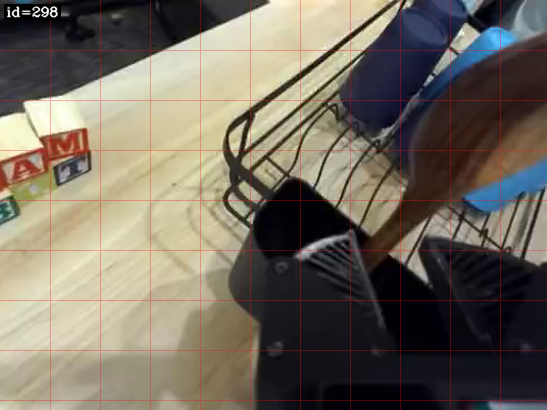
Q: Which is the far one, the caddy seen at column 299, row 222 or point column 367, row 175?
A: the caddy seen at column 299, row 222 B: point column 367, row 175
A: B: point column 367, row 175
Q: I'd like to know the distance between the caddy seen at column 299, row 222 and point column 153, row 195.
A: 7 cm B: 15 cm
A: B: 15 cm
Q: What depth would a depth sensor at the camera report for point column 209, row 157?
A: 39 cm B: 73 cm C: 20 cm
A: A: 39 cm
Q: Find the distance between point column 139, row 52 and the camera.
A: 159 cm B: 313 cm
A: A: 159 cm
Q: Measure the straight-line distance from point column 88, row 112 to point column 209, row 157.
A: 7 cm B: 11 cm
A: B: 11 cm
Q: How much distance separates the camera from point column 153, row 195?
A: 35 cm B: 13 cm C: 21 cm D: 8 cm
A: A: 35 cm
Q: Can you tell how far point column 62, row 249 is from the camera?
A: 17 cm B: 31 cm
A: B: 31 cm
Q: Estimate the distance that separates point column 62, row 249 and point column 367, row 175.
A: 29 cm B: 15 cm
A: A: 29 cm
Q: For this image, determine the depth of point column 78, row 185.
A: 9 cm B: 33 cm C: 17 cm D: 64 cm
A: B: 33 cm
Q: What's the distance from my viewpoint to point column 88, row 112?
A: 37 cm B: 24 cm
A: A: 37 cm
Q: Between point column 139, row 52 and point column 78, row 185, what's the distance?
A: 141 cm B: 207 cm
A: A: 141 cm
